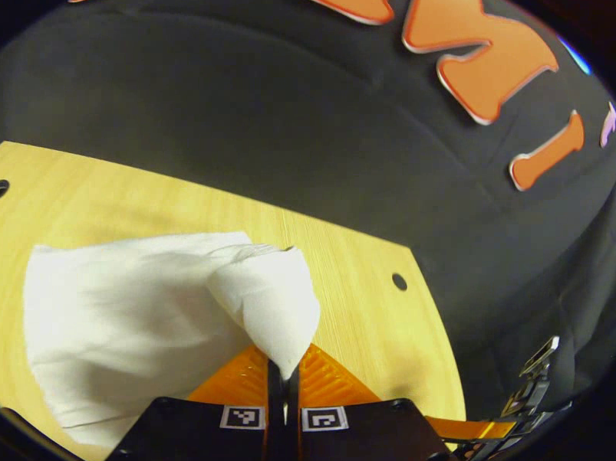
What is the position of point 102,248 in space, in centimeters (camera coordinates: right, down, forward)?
(-20.2, 1.9, 18.0)

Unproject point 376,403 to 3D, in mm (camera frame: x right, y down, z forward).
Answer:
(27, 72, 66)

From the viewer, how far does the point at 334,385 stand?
0.290 ft

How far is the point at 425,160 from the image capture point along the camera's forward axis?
34.4cm

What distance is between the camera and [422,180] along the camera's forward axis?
380 mm

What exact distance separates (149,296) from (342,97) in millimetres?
315

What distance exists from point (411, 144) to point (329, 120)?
12.8 cm

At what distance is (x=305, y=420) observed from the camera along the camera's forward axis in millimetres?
59

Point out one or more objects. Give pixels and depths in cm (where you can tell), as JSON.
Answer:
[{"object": "wooden table", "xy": [101, 199]}, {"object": "white trousers", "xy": [133, 322], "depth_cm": 16.1}]

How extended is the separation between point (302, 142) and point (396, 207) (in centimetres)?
22.2

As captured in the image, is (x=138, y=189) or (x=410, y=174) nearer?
(x=138, y=189)

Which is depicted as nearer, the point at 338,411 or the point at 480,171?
the point at 338,411

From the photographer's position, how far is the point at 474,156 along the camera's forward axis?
0.343 meters

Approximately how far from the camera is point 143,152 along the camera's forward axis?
279mm

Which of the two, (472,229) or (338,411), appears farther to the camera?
(472,229)

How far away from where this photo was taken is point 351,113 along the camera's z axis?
0.268 m

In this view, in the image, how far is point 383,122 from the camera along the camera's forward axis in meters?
0.279

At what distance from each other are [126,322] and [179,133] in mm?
265
